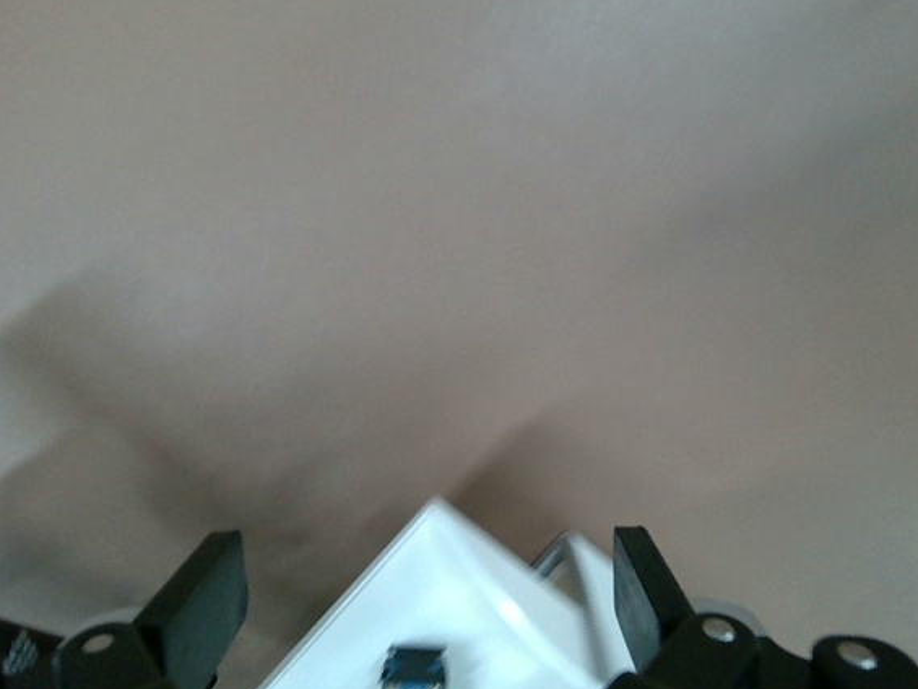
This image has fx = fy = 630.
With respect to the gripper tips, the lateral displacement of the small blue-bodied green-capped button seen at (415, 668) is 2.1 cm left.
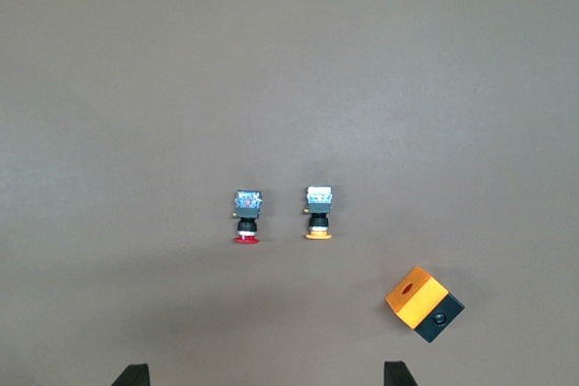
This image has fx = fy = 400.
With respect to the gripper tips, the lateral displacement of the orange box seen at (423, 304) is 19.2 cm right.
